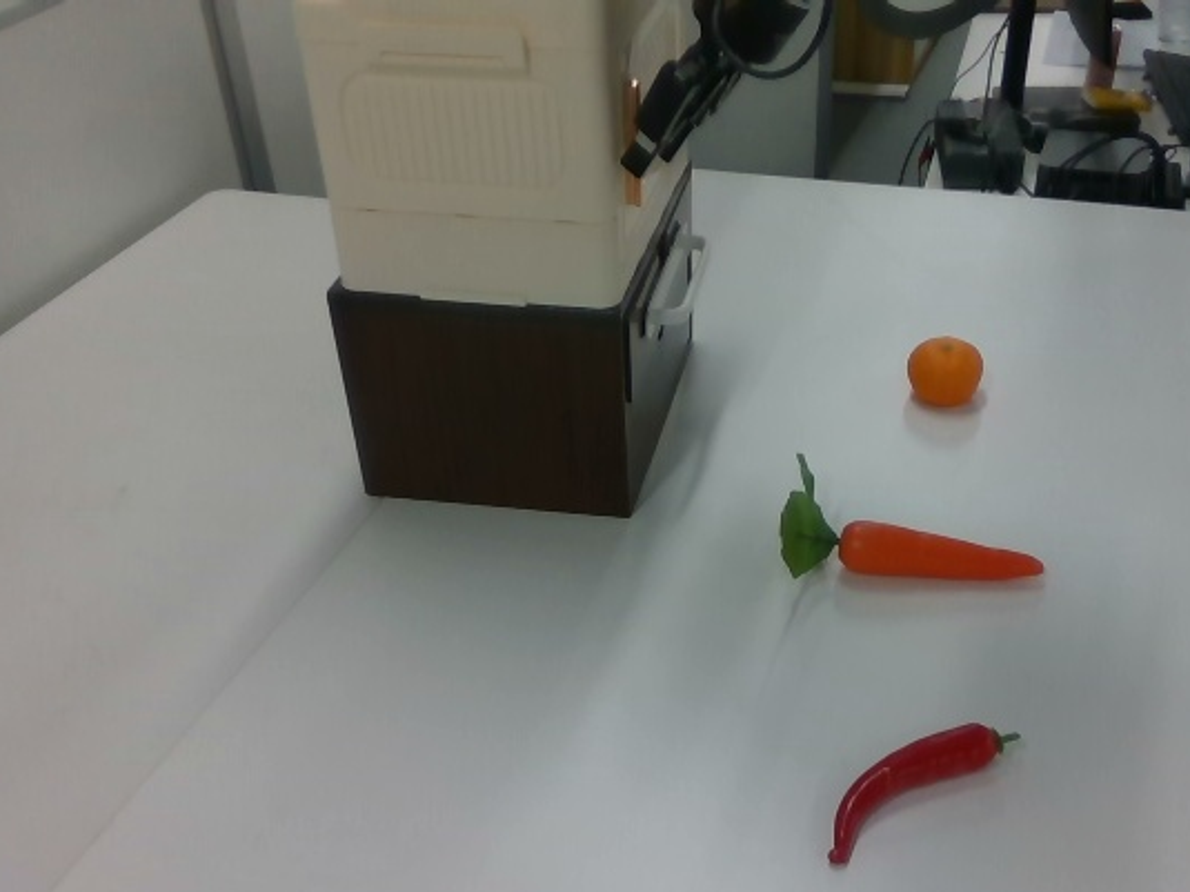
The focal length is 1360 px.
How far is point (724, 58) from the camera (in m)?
1.007
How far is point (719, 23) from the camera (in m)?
0.983
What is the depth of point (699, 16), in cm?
99.3
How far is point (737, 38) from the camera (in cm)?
98.5
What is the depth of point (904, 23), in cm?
85.8
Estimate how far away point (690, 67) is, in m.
0.995
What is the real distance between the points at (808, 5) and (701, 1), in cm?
8.0
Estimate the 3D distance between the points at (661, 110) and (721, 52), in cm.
6.0
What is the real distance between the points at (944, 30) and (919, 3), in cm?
2.8
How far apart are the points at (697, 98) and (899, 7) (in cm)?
22.3
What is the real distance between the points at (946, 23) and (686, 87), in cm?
20.8
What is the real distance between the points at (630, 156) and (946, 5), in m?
0.298
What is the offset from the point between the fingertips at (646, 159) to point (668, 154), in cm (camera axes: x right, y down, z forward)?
1.8, -0.9, 2.0
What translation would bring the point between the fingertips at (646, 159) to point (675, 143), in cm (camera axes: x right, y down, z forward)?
2.4, -1.6, 1.3
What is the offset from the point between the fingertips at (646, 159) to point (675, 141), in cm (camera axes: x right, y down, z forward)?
2.4, -1.8, 1.3
